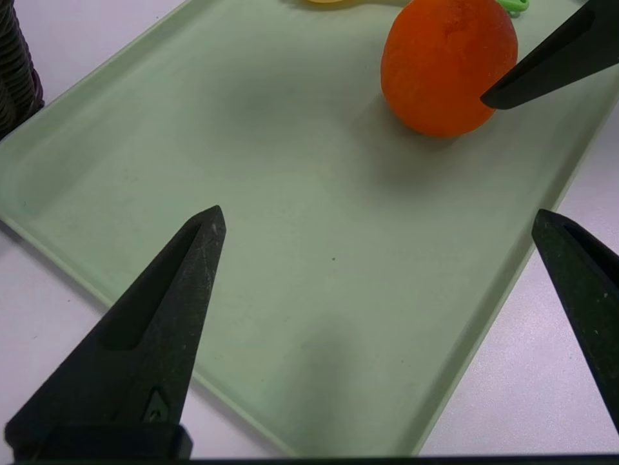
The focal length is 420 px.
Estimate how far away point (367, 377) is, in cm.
20.7
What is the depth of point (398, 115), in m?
0.243
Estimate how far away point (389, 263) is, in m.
0.231
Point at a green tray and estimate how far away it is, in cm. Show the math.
Pixel: (229, 115)
Edge pixels: (111, 59), (511, 285)
Size in pixels = sqrt((511 - 111)**2 + (285 - 59)**2) = 459 px
Real size ~ 27.4 cm
Depth = focal length * real size / size in pixels = 420 * 27.4 / 459 = 25.1 cm
